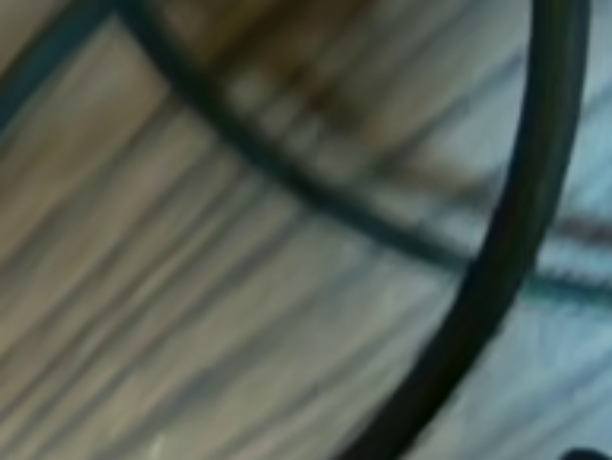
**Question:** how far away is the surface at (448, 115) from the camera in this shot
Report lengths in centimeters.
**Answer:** 12.4 cm

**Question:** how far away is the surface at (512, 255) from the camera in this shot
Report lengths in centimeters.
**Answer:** 12.9 cm

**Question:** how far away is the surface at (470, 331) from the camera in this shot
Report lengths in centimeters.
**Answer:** 13.6 cm

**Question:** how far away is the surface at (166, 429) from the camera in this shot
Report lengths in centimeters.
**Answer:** 14.8 cm

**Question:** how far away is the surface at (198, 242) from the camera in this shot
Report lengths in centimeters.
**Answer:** 13.3 cm

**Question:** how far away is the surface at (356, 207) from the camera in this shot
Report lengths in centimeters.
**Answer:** 12.9 cm

